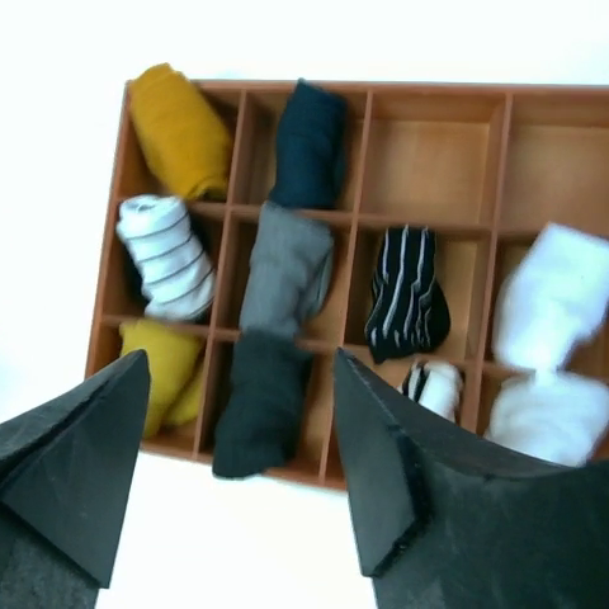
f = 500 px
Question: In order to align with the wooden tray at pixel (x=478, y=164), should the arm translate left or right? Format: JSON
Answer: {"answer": "right"}

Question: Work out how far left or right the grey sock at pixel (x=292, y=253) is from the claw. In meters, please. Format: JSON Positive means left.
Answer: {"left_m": -0.027}

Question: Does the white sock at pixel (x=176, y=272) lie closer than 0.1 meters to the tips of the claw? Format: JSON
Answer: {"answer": false}

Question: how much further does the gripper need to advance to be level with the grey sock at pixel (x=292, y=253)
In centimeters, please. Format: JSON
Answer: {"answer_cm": 15.0}

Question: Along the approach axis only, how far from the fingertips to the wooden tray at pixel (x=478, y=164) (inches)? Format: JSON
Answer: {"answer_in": 8.5}

